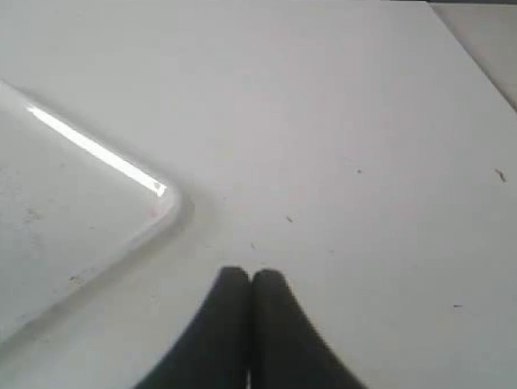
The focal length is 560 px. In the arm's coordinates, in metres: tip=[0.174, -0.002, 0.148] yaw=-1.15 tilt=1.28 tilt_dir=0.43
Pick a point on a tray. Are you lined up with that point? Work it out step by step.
Tray: at (10, 207)
Where the gripper would land, going straight down: below the image
Gap right in the image: about -0.154 m
Gap up in the image: about 0.198 m
Image right, in the arm's axes = (cos(yaw), sin(yaw)) = (cos(-1.15), sin(-1.15)) = (0.408, -0.913)
Image up, in the arm's axes = (-sin(yaw), cos(yaw)) = (0.913, 0.408)
Move = gap right * image right + gap up * image up = -0.154 * (0.408, -0.913) + 0.198 * (0.913, 0.408) = (0.118, 0.221) m
New position = tip + move = (0.174, -0.002) + (0.118, 0.221) = (0.292, 0.219) m
Distance to move = sqrt(0.118^2 + 0.221^2) = 0.251 m
Lined up (within 0.02 m)? 0.251 >= 0.02, so no
